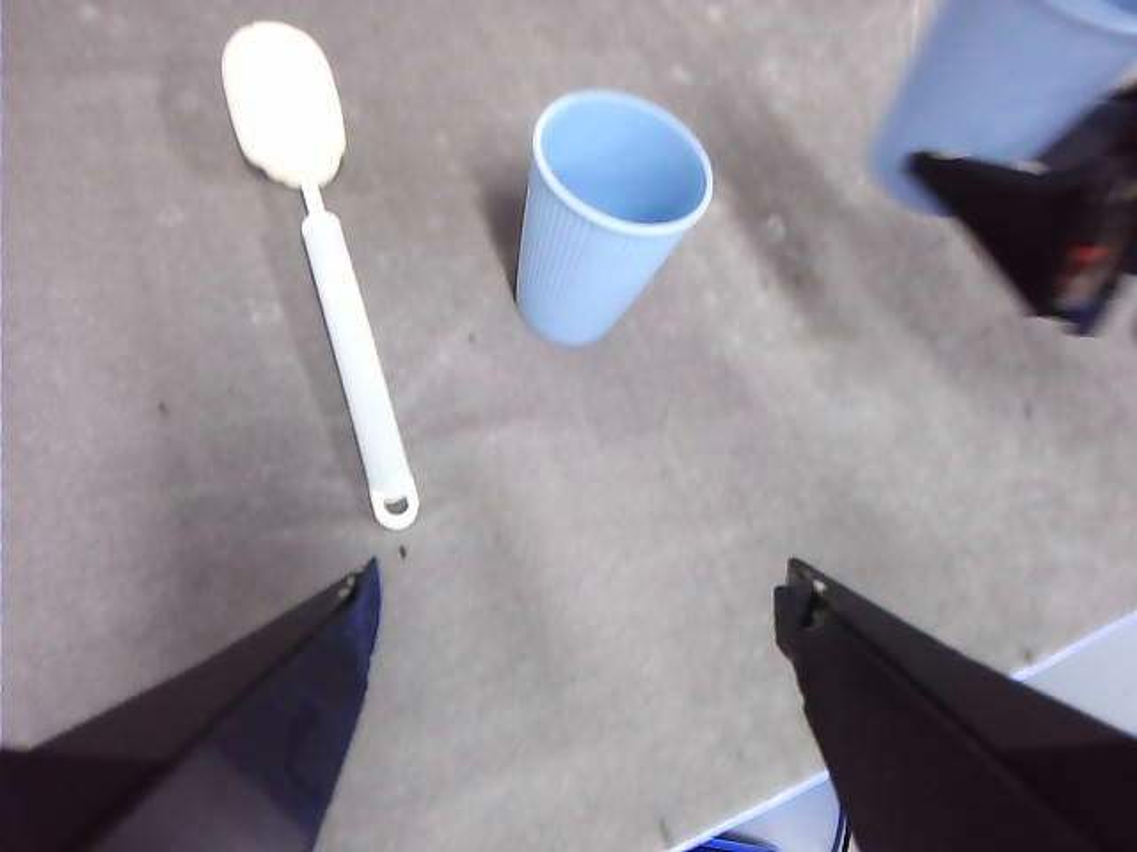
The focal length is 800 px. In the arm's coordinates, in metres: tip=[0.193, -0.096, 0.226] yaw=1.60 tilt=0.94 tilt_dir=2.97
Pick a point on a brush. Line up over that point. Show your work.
Brush: pixel (340, 302)
Spot straight below the gripper: (436, 786)
Offset right in the picture ≈ -0.067 m
Offset up in the picture ≈ 0.206 m
Picture right, in the arm's axes = (cos(yaw), sin(yaw)) = (cos(1.60), sin(1.60)) = (-0.029, 1.000)
Picture up, in the arm's axes = (-sin(yaw), cos(yaw)) = (-1.000, -0.029)
Move = offset right * picture right + offset up * picture up = -0.067 * (-0.029, 1.000) + 0.206 * (-1.000, -0.029) = (-0.204, -0.073) m
Target = tip + move = (0.193, -0.096) + (-0.204, -0.073) = (-0.011, -0.169) m
Distance to move = sqrt((-0.204)^2 + (-0.073)^2) = 0.217 m
Lined up already (within 0.02 m)? 0.217 >= 0.02, so no
